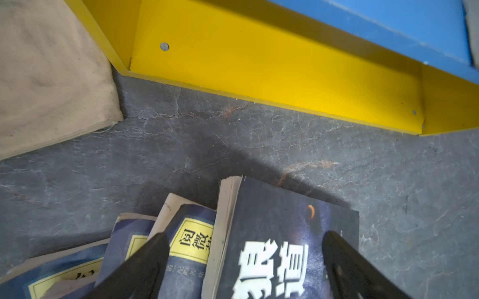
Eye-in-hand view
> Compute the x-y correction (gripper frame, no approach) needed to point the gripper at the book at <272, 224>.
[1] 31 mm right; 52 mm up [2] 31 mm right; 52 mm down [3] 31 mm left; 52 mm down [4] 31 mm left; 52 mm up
2
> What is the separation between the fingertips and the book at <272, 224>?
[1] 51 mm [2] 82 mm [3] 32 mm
2
